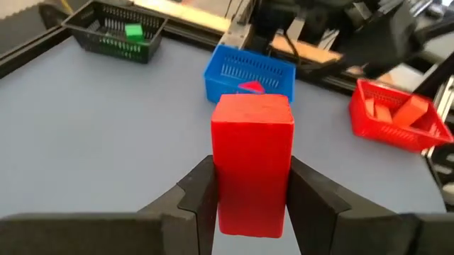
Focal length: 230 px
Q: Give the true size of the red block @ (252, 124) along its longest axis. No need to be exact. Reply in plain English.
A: The estimate for the length of the red block @ (252, 124) is 0.07 m.
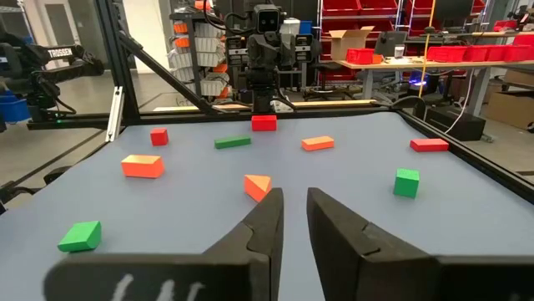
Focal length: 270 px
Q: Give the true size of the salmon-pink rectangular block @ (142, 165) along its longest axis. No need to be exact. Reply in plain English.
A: The estimate for the length of the salmon-pink rectangular block @ (142, 165) is 0.07 m.
